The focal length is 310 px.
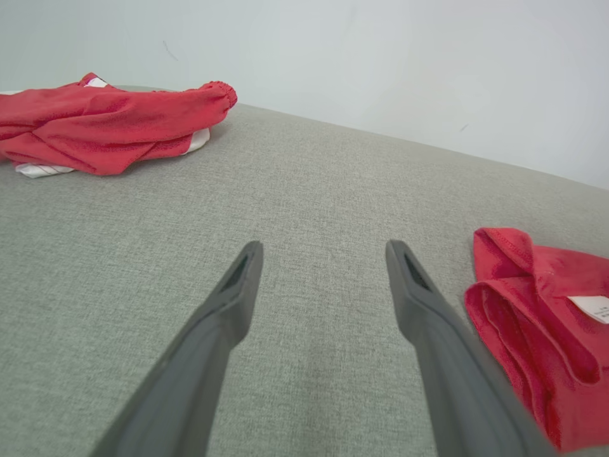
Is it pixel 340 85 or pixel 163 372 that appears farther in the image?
pixel 340 85

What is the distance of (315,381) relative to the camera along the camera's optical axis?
0.149 m

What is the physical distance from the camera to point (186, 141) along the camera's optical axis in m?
0.252

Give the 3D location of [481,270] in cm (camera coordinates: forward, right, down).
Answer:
(20.7, 12.0, 2.8)

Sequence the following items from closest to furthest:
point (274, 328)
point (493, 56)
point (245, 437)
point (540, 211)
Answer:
1. point (245, 437)
2. point (274, 328)
3. point (540, 211)
4. point (493, 56)

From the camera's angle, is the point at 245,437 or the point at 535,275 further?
the point at 535,275

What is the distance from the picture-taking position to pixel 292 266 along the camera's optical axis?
19.0cm

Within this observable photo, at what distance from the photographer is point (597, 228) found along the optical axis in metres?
0.294

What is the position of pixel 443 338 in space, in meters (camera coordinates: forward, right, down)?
(0.068, 0.031, 0.024)

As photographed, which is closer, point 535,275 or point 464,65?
point 535,275

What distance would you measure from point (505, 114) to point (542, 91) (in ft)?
0.228

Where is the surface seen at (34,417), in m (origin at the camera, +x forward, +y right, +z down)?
(0.125, -0.109, 0.077)

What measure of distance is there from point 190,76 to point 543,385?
62.4 cm

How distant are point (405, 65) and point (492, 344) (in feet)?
1.608

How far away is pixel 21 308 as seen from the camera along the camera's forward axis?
153 mm

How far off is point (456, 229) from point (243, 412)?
19.8 cm

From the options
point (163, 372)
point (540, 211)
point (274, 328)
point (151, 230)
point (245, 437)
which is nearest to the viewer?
point (163, 372)

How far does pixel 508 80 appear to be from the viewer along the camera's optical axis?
510 mm

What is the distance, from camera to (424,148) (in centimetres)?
39.5

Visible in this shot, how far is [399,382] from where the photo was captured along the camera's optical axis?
6.01 inches

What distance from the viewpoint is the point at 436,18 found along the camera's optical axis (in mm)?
468

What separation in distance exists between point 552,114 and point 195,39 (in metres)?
0.653

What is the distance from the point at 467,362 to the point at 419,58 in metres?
0.566
